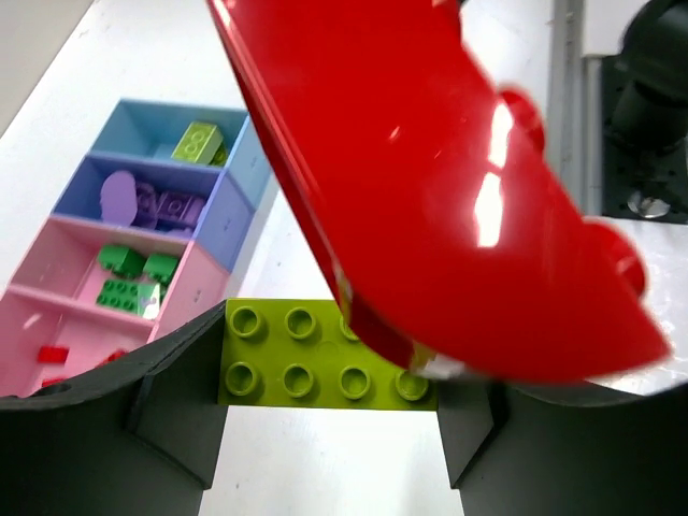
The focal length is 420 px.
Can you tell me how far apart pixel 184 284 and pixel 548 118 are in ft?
1.287

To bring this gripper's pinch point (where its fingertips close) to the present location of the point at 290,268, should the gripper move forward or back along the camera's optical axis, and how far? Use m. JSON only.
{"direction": "forward", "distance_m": 0.263}

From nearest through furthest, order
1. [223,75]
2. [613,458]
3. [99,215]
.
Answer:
[613,458] → [99,215] → [223,75]

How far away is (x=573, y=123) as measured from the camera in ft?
1.394

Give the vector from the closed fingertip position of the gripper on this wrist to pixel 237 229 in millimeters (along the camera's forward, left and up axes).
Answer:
(270, 104, 51)

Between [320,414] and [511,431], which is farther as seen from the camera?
[320,414]

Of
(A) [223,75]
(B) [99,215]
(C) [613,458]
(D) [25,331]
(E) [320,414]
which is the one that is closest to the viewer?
(C) [613,458]

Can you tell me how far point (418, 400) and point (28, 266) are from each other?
0.413 meters

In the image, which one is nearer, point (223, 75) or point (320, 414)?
point (320, 414)

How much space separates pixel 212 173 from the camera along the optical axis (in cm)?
39.1

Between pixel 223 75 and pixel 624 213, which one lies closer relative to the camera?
pixel 624 213

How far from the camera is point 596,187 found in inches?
15.25

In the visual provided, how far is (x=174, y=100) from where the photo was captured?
54.4 centimetres

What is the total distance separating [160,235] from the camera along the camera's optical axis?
36.5 centimetres

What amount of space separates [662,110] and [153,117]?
0.493m

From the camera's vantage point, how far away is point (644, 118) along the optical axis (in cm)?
35.8

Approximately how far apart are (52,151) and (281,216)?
348 millimetres

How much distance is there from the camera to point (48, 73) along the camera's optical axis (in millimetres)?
615

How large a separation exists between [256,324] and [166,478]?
0.157ft

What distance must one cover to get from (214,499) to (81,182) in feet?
1.079

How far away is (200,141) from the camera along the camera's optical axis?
436 mm

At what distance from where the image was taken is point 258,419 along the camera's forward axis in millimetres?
358

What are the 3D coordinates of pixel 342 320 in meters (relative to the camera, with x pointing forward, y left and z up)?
(0.123, 0.001, -0.017)

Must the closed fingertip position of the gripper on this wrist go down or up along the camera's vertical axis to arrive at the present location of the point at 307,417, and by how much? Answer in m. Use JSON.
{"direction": "down", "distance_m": 0.112}

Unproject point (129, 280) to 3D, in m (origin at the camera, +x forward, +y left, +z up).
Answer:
(0.432, 0.225, -0.017)

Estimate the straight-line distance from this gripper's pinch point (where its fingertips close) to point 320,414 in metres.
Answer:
0.229

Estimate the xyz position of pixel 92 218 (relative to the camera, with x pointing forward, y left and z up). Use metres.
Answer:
(0.440, 0.268, 0.048)
